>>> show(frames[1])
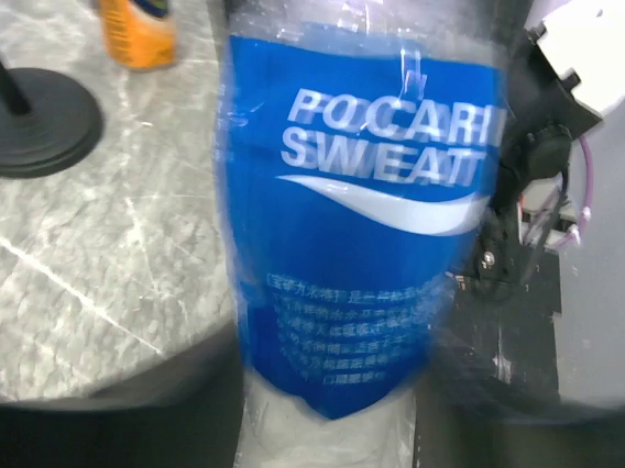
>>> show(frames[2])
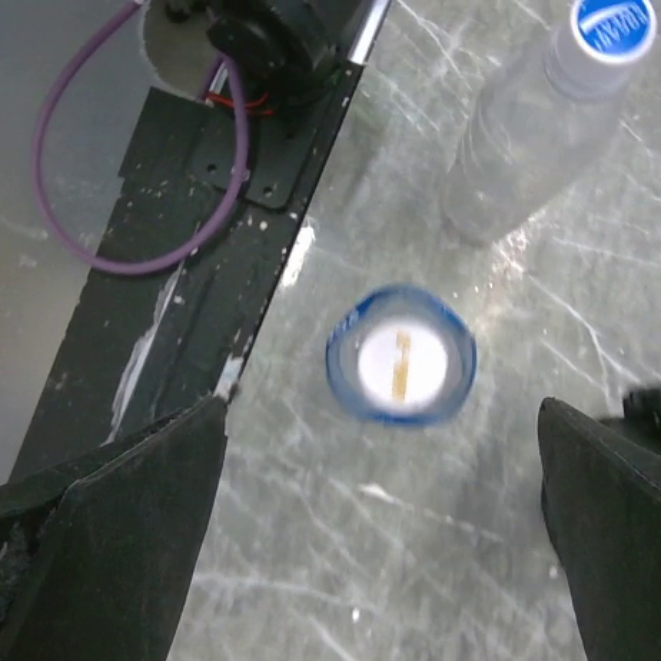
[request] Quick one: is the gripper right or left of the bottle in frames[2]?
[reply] left
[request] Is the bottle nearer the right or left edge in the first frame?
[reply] left
